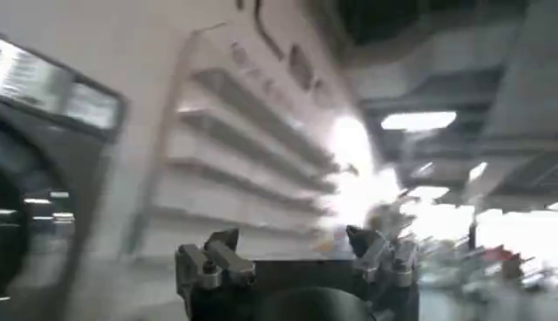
Tell me the distance between point column 257, row 71 and point column 346, row 75. Give it in m. Tell me briefly.
Somewhere around 2.57m.
Depth to point column 498, row 34, please. Give it in m. Tell me briefly.
It's 3.74m away.
Find the distance between point column 316, row 66 and the camera. Give it in m. Tell me briefly.
Maybe 4.04m.
How far is point column 160, row 17 to point column 498, row 34 in m? Tell me briefly.
Best guess: 4.14m.
